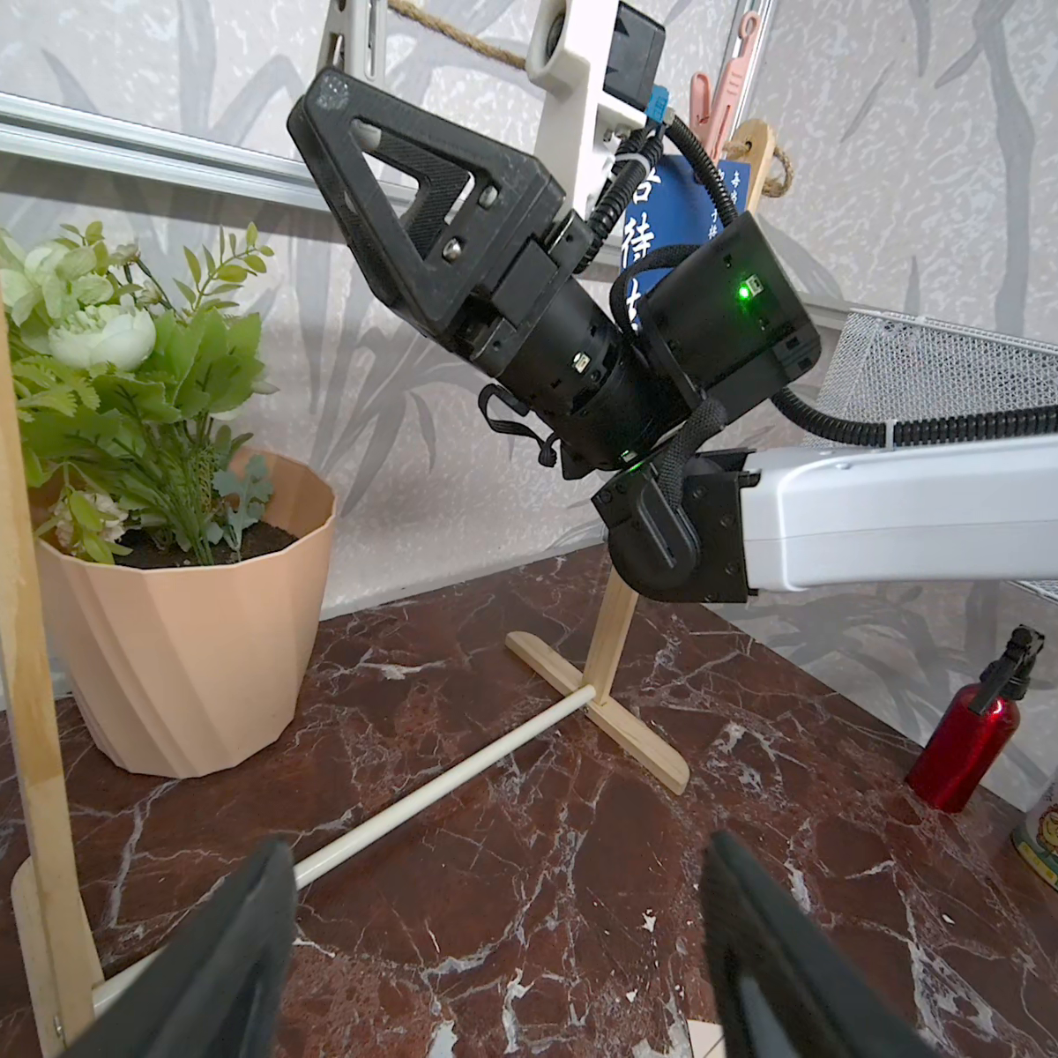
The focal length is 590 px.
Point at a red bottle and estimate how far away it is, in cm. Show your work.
Location: (979, 721)
Opposite edges: (926, 802), (1038, 633)
Span in pixels = sqrt((1038 - 926)^2 + (802 - 633)^2) = 203 px
Actual span ≈ 18.5 cm
Distance = focal length * actual span / span in pixels = 590 * 18.5 / 203 = 53.8 cm
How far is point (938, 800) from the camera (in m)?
0.55
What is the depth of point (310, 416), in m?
0.58
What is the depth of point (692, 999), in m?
0.37
